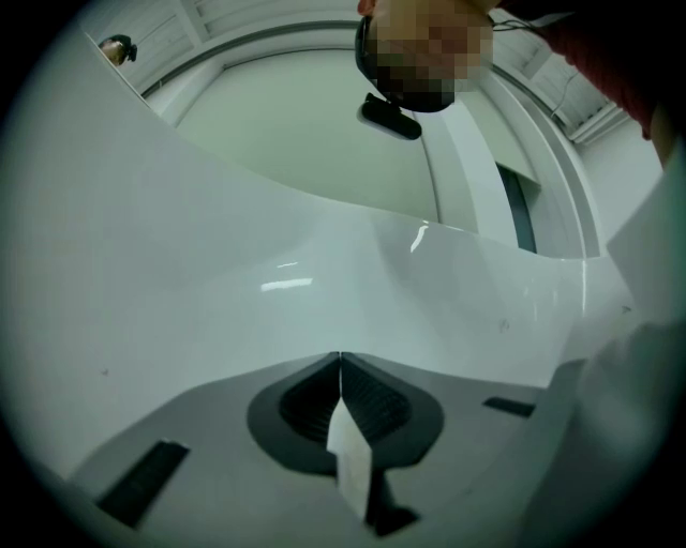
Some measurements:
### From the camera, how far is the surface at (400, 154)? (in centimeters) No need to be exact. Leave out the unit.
58

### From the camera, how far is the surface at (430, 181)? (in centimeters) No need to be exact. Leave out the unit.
58

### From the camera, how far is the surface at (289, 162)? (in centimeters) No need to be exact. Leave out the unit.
54

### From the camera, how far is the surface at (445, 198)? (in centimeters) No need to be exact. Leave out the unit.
53

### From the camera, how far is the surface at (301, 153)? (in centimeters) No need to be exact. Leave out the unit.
54

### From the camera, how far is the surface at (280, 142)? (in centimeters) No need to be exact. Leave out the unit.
54

